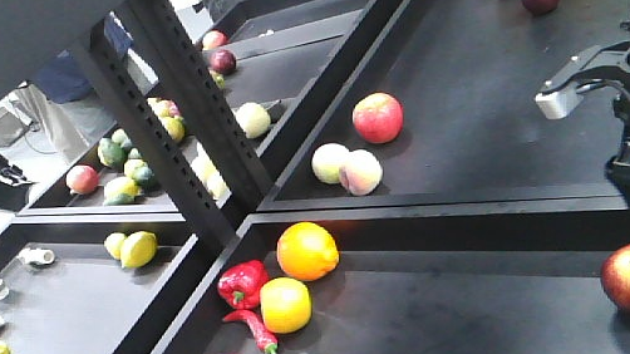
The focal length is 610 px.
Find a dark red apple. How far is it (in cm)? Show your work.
Location: (80, 178)
Edges: (65, 179), (98, 179)
Span in the image = 98 - 65 = 33 px
Actual span ≈ 8.1 cm
Depth = focal length × actual span / span in the image = 610 × 8.1 / 33 = 149.7 cm
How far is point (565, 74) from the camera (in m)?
0.540
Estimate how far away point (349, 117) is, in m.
1.301
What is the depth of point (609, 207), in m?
0.722
